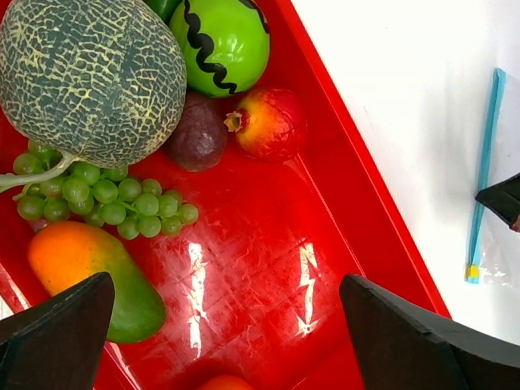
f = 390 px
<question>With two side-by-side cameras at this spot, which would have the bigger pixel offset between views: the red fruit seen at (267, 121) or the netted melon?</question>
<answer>the netted melon</answer>
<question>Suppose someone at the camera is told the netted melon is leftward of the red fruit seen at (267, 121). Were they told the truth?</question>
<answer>yes</answer>
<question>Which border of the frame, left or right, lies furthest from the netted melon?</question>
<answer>right</answer>
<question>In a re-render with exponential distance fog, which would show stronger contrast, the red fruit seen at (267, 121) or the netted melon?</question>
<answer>the netted melon</answer>
